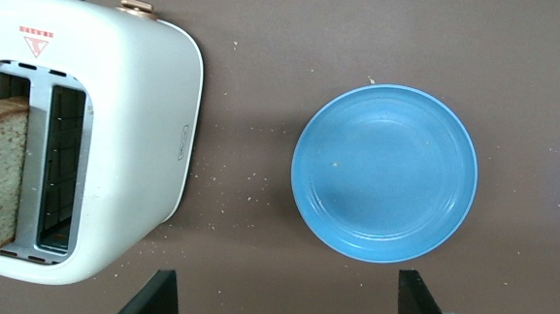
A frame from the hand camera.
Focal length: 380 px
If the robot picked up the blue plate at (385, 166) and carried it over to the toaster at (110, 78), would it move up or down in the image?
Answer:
up
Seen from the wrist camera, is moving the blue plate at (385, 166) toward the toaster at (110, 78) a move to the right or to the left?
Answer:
left
